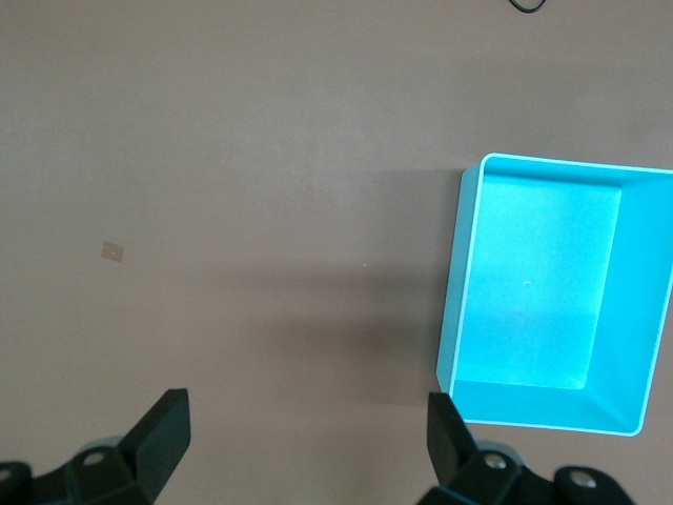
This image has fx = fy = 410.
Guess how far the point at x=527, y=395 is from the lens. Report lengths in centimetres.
Depth: 55.8 centimetres.
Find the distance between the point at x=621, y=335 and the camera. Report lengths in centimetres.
Its depth is about 52.4 centimetres.
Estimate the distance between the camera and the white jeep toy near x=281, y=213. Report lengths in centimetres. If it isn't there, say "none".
none
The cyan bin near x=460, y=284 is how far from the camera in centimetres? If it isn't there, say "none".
Maybe 49.6 centimetres.
